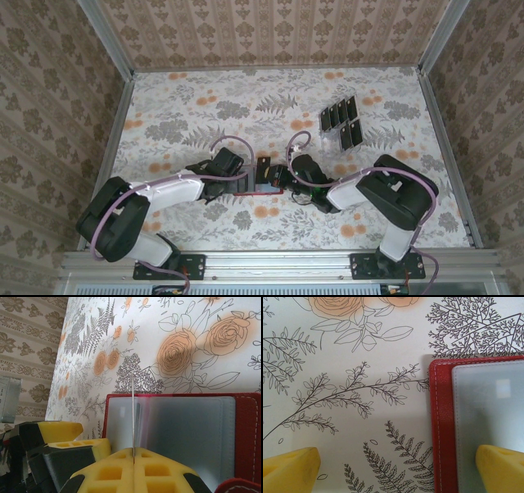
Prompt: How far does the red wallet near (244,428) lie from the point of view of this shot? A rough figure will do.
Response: about 3 inches

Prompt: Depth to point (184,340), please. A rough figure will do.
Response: about 5 inches

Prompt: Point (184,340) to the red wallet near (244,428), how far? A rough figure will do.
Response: about 3 inches

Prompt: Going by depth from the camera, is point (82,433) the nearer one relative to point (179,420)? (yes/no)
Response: no

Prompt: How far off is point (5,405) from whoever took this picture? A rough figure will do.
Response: about 5 inches

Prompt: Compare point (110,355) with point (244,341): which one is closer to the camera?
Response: point (244,341)

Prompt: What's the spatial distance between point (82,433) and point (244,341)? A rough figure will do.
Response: about 10 inches

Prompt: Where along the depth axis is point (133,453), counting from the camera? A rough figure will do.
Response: about 3 inches

